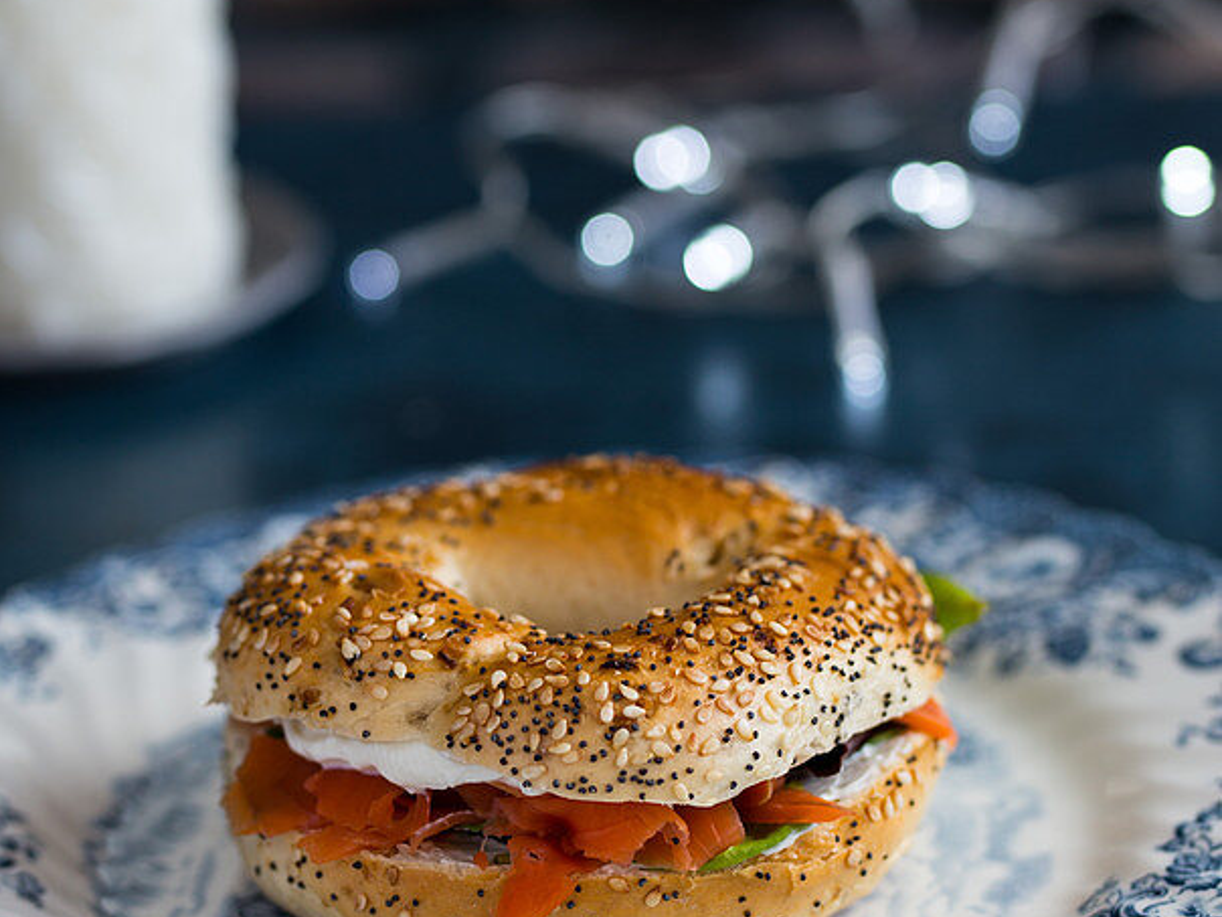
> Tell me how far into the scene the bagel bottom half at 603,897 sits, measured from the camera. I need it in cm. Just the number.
52.9
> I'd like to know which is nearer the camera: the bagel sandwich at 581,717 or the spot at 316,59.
bagel sandwich at 581,717
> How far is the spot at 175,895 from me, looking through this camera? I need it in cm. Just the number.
57.2
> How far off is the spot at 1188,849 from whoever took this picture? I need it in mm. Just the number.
549
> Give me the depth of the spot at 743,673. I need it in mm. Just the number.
538
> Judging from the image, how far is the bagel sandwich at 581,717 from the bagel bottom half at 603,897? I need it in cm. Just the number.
2.5
